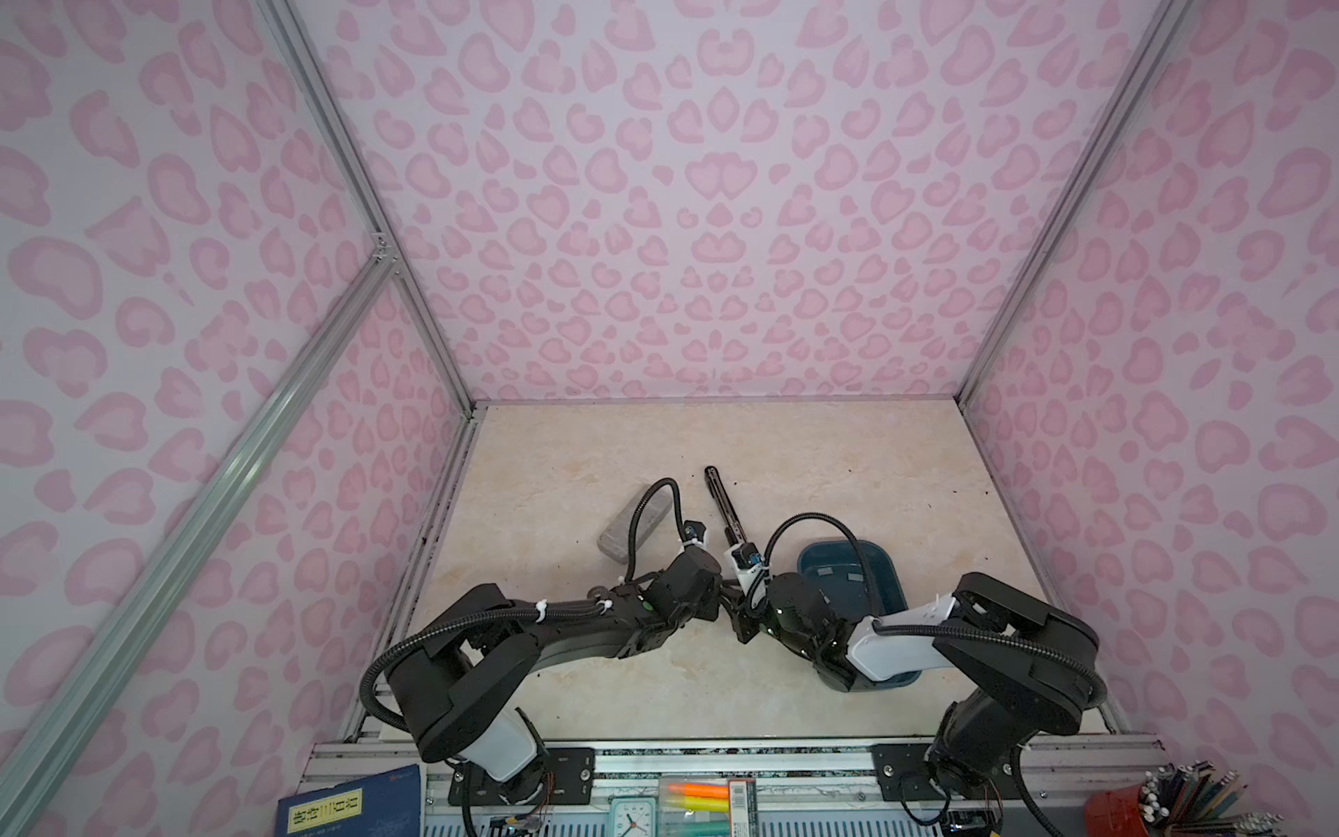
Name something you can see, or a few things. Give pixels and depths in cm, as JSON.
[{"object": "pencil holder with pencils", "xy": [1151, 807], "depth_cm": 58.4}, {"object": "aluminium base rail", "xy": [805, 787], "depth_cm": 73.8}]
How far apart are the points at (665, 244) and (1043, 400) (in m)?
0.79
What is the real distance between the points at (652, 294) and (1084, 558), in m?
0.93
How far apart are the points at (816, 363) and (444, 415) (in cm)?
86.1
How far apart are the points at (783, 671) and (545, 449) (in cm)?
66.3
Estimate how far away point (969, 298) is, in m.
1.07
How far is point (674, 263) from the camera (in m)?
1.01
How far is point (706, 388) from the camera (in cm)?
125.3
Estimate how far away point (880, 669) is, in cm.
62.8
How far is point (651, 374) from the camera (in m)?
1.22
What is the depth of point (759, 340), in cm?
114.6
